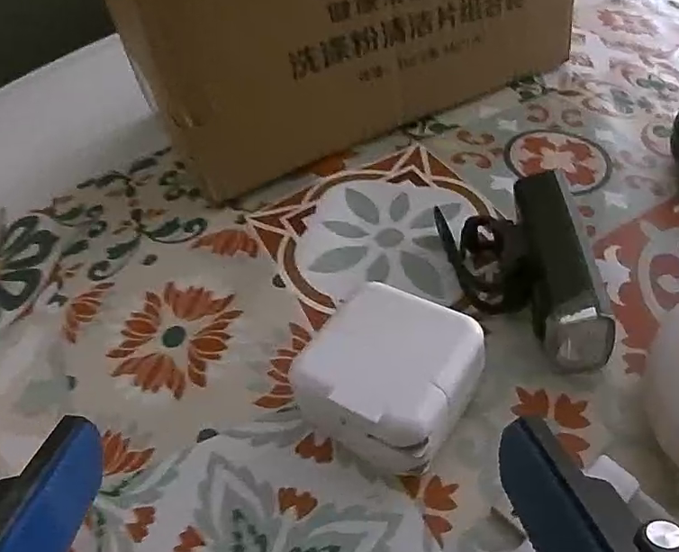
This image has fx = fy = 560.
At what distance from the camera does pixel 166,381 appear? about 19.0 centimeters
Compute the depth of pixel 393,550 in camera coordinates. about 13.8 centimeters
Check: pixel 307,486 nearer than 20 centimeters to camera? yep
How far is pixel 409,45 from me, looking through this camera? about 24.1 centimeters
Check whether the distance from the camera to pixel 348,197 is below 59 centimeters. yep
